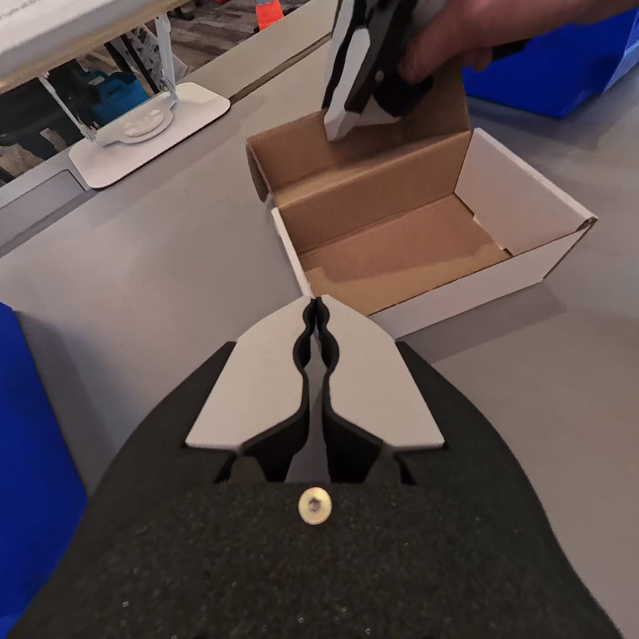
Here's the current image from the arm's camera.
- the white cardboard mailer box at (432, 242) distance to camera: 21 cm
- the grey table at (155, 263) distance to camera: 26 cm
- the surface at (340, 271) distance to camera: 21 cm
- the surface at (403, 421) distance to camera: 7 cm
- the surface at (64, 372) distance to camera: 22 cm
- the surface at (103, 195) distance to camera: 34 cm
